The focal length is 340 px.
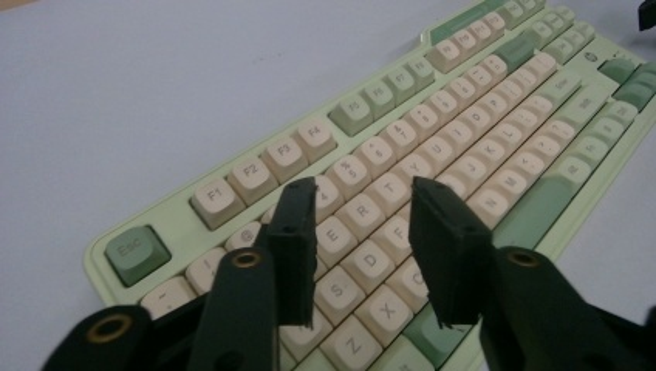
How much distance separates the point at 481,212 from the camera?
0.524 ft

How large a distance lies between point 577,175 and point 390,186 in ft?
0.343

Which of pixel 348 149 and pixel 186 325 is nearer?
pixel 186 325

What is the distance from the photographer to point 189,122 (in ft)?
0.712

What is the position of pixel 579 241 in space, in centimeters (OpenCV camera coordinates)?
(14.1, 3.2, 18.7)

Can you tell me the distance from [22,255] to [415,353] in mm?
189

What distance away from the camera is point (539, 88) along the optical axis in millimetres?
219

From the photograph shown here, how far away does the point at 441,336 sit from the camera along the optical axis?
12.9 cm

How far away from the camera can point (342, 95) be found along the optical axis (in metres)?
0.194

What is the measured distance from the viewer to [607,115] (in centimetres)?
20.6

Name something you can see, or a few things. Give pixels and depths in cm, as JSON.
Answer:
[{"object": "letter keys", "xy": [364, 232], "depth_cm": 15.1}]

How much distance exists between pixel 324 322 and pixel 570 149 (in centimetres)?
17.1

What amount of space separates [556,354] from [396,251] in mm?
98

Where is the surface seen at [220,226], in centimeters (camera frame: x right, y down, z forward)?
(-4.8, 1.8, 14.8)

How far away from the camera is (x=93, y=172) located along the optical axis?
7.57 inches

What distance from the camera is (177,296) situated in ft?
0.405

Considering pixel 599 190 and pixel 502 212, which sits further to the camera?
pixel 599 190

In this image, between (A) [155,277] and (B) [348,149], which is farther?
(B) [348,149]
